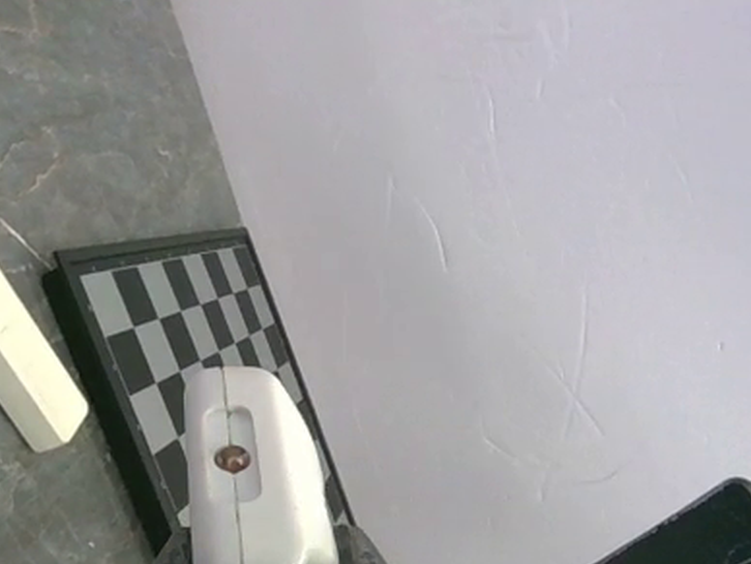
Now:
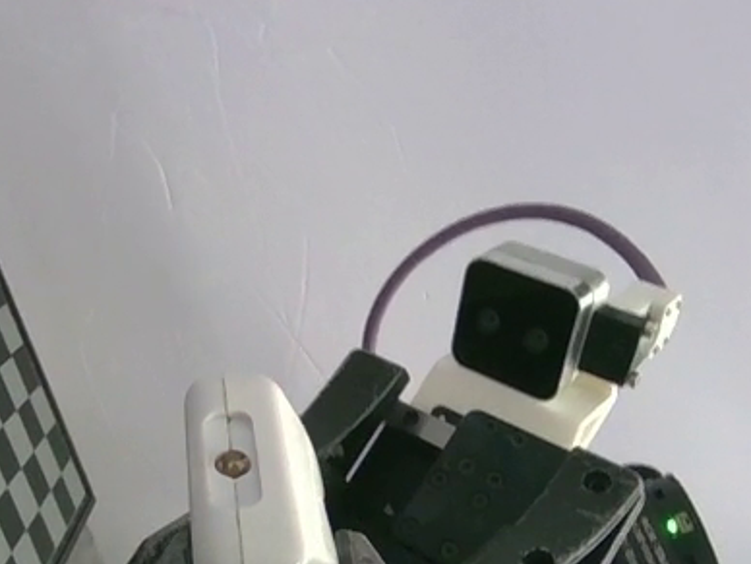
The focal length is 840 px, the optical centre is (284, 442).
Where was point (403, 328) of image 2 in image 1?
[694, 380]
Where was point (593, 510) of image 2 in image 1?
moved
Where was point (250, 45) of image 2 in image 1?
[527, 102]
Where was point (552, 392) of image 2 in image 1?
moved
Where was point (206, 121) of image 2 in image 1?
[481, 179]
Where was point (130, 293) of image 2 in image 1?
[403, 350]
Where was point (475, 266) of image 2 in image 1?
moved
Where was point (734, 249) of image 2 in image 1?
out of view
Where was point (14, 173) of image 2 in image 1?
[296, 240]
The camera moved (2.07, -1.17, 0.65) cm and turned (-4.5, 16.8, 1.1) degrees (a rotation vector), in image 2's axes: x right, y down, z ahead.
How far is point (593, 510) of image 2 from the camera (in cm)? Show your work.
Match in image 1: it moved, so can't triangulate
Depth by eye ≈ 23.1 cm
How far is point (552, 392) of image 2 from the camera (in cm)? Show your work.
Match in image 1: it moved, so can't triangulate
Depth by eye ≈ 27.6 cm
